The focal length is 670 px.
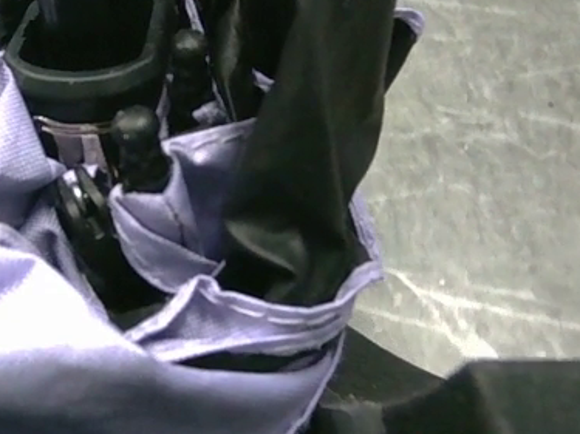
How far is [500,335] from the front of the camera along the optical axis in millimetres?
422

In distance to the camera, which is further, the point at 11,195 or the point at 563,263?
the point at 563,263

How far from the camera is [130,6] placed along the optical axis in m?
0.07

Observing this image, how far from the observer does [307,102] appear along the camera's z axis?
6.9cm

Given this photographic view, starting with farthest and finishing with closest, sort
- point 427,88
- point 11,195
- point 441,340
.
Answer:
1. point 427,88
2. point 441,340
3. point 11,195

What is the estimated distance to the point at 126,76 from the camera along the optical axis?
70mm

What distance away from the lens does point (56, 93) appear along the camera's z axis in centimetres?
6.8

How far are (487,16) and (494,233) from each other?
186mm

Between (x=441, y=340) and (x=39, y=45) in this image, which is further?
(x=441, y=340)

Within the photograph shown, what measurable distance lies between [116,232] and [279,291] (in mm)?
19

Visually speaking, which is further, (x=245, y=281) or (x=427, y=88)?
(x=427, y=88)

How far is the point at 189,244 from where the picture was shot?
7.1 centimetres

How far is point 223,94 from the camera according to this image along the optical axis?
7.8 centimetres

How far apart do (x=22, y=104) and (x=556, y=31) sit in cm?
51.5

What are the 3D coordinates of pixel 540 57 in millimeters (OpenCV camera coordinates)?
(177, -116, 509)

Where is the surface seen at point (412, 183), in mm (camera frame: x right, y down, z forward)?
(81, -24, 480)

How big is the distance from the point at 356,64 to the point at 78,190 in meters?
0.03

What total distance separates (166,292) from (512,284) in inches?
15.57

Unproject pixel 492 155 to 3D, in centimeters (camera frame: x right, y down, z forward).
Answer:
(13.4, -4.3, 47.9)

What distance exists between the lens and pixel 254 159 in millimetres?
70

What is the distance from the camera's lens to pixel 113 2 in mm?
73

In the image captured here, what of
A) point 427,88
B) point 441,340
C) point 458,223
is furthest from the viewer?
point 427,88
